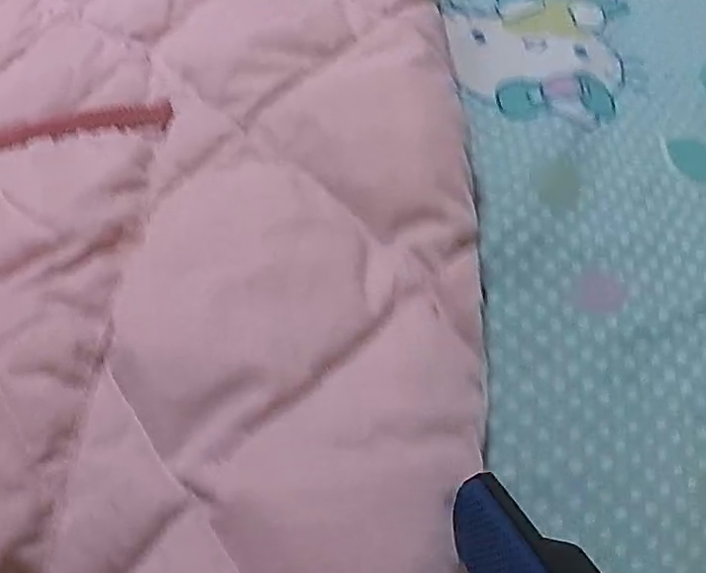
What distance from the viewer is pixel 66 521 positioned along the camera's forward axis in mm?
123

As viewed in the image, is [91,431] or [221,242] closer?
[91,431]

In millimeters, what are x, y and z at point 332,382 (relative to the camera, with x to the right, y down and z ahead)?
(-4, 21, 136)

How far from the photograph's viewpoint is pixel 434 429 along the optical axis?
129 millimetres

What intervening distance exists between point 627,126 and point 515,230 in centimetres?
7.8

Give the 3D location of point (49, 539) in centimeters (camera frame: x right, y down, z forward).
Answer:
(-6.9, 6.0, 12.1)

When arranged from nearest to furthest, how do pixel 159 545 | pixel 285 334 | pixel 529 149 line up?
pixel 159 545, pixel 285 334, pixel 529 149

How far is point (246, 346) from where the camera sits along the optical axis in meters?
0.142

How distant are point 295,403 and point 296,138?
86 mm

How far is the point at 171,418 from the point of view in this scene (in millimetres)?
134

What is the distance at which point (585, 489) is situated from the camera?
0.526ft

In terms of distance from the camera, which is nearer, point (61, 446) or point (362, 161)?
point (61, 446)

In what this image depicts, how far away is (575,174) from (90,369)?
0.178 meters

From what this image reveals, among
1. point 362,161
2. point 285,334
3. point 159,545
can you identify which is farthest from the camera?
point 362,161

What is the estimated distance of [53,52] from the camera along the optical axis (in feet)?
0.793

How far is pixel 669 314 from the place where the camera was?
0.609 feet

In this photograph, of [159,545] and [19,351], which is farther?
[19,351]

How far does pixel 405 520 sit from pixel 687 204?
0.165 meters

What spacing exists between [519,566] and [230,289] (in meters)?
0.097

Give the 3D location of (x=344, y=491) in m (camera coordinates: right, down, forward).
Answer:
(-0.001, 0.042, 0.122)

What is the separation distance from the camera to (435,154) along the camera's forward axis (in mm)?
174

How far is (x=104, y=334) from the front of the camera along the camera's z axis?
14.7cm

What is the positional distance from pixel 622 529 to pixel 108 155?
200mm
